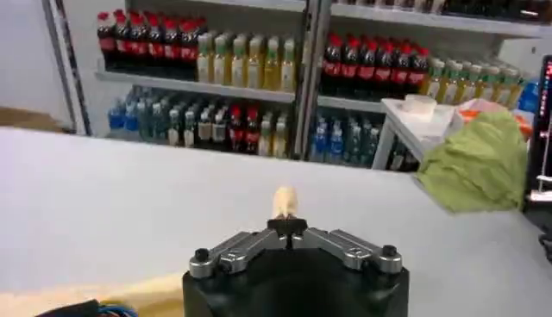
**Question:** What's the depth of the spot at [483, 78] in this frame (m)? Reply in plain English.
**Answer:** The camera depth at the spot at [483, 78] is 1.166 m.

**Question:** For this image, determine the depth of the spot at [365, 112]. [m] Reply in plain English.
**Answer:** The z-distance from the camera to the spot at [365, 112] is 1.424 m.

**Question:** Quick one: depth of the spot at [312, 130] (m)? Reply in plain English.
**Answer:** The spot at [312, 130] has a depth from the camera of 1.247 m.

